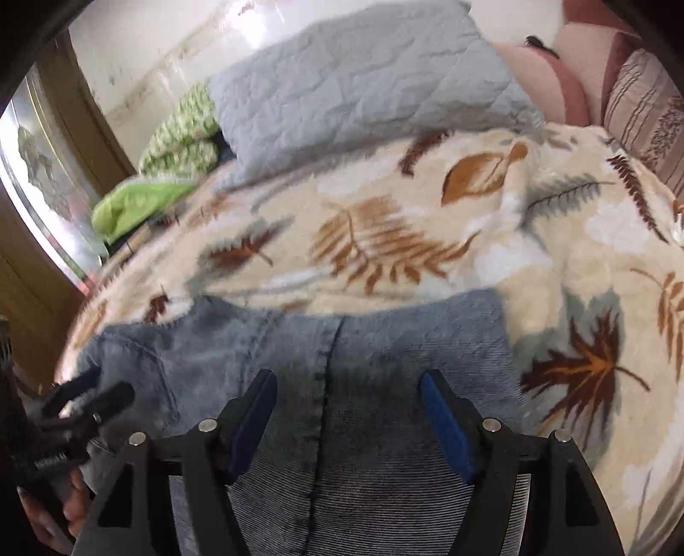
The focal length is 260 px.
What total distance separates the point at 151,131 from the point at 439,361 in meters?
1.36

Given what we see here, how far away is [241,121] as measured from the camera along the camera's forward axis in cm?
39.8

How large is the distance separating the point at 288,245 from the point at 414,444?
0.748ft

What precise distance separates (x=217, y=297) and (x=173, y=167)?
531 millimetres

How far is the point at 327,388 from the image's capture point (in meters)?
0.13

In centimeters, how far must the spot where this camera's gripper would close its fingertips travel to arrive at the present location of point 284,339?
4.7

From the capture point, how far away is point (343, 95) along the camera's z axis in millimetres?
338

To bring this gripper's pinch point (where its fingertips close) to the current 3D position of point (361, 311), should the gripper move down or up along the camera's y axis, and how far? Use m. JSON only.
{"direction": "up", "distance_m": 0.030}

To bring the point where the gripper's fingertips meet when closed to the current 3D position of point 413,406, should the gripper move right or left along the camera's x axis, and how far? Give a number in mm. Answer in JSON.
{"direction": "right", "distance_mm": 30}

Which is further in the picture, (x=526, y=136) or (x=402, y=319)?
(x=526, y=136)

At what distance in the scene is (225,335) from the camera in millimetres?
194

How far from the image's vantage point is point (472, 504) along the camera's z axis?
0.147ft

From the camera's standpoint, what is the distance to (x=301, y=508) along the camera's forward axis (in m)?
0.10

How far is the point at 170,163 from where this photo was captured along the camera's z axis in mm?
491

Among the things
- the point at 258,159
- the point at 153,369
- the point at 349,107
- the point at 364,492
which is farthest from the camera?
the point at 258,159

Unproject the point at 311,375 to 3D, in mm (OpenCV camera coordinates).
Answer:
(-19, 40, 136)

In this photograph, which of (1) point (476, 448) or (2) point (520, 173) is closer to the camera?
(1) point (476, 448)

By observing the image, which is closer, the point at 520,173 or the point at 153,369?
the point at 153,369

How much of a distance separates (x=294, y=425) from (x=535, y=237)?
19.9 centimetres

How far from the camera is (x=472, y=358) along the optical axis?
0.11m

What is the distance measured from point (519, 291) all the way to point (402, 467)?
11.2 cm

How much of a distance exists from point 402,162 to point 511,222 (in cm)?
22.3

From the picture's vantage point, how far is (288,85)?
35.9 cm

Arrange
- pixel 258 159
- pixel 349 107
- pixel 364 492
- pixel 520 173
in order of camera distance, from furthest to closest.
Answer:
pixel 258 159 > pixel 349 107 > pixel 520 173 > pixel 364 492

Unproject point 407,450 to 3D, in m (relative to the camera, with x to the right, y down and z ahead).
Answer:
(0.028, 0.068, 0.104)

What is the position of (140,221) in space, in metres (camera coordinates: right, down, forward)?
(-0.533, -0.207, 0.499)

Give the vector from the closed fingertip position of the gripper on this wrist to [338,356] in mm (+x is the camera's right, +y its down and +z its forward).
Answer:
(-6, -7, 11)
